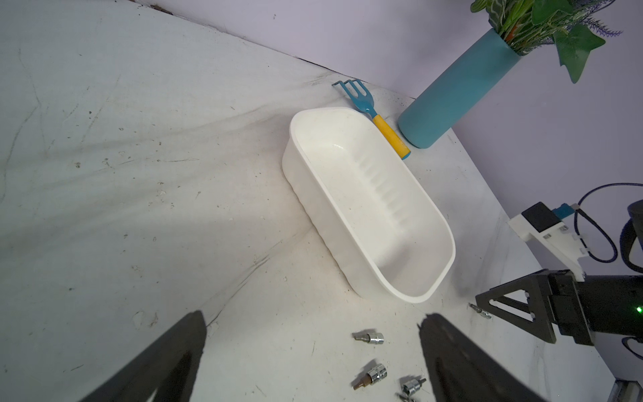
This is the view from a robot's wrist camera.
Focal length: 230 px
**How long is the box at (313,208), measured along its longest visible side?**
Maybe 24.4cm.

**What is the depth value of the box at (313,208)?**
Close to 26.7cm.

